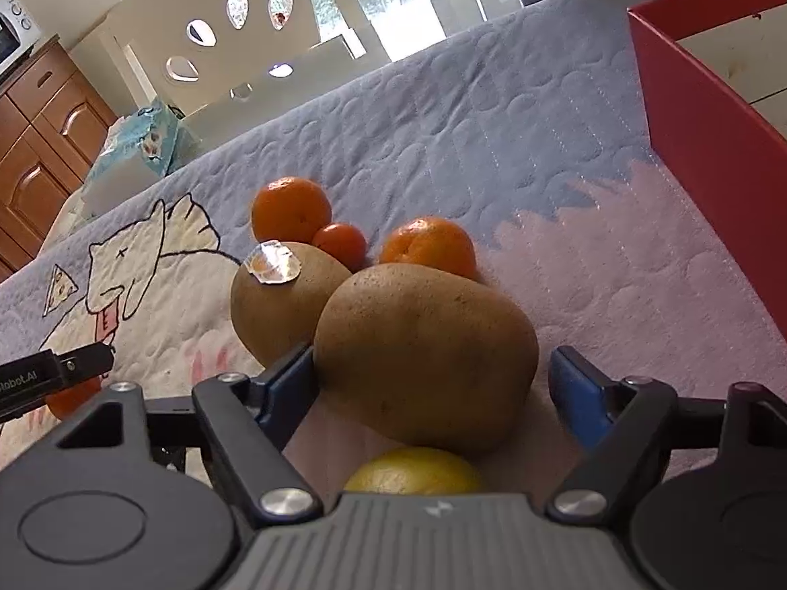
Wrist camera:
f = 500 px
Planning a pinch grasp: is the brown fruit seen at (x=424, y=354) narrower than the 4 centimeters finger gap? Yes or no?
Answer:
No
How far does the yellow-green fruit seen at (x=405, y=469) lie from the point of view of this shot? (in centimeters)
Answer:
Approximately 11.5 centimeters
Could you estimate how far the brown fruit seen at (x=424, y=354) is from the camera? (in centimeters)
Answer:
Approximately 12.9 centimeters
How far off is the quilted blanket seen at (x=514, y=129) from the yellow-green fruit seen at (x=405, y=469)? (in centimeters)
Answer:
Approximately 17.6 centimeters
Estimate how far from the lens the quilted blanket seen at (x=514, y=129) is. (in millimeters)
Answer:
Approximately 245 millimeters
